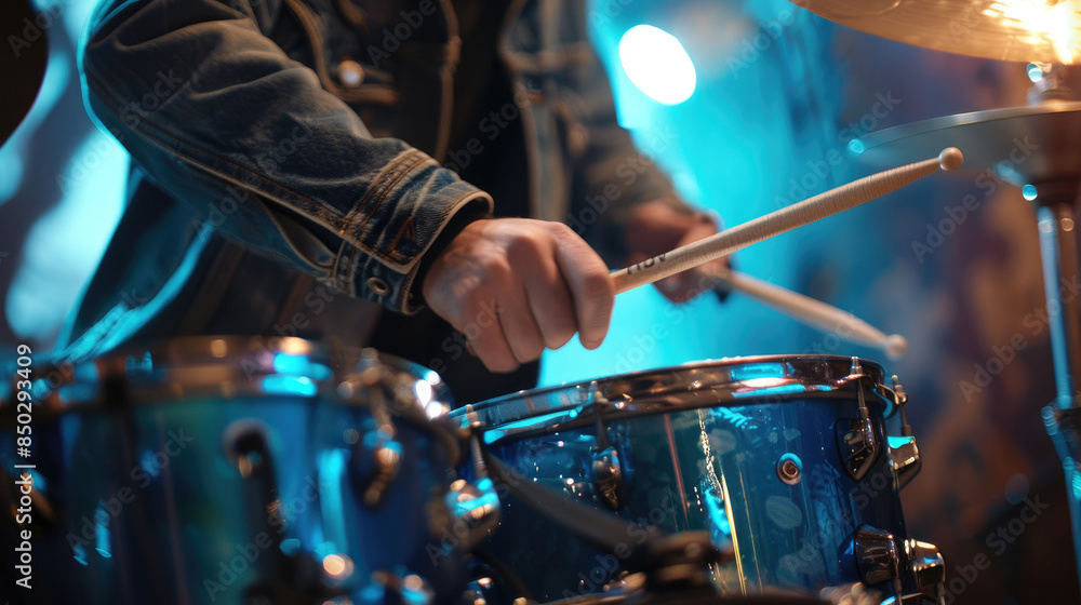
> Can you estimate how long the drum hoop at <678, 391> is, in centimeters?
25 centimeters.
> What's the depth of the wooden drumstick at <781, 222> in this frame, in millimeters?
636 millimeters.
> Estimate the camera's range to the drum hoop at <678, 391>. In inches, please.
24 inches.
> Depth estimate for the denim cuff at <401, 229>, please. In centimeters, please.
63 centimeters.
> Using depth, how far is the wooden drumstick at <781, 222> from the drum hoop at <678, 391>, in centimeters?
12 centimeters.
